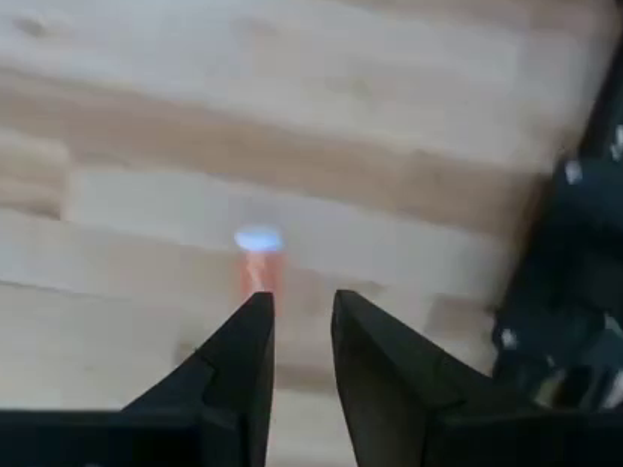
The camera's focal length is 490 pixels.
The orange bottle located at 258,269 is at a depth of 12 inches.
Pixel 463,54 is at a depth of 11 inches.
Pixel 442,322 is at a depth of 13 inches.
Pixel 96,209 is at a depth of 11 inches.
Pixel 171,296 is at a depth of 12 inches.
